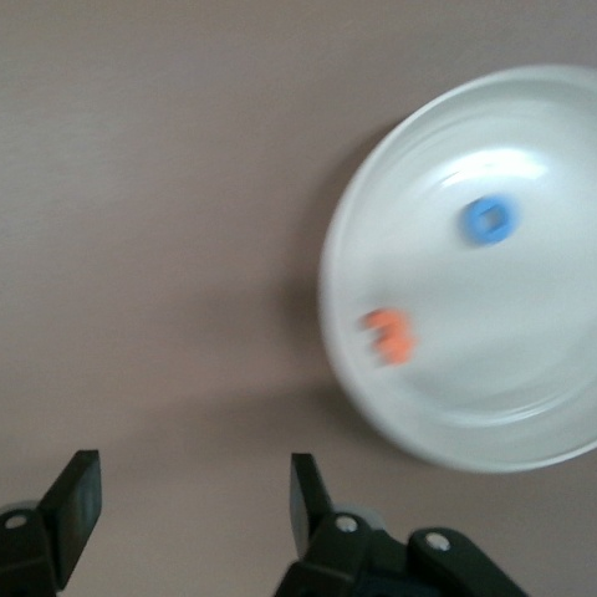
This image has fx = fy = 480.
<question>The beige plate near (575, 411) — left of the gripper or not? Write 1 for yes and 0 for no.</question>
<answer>0</answer>
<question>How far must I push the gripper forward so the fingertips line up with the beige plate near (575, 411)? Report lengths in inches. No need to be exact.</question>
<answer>4 inches</answer>
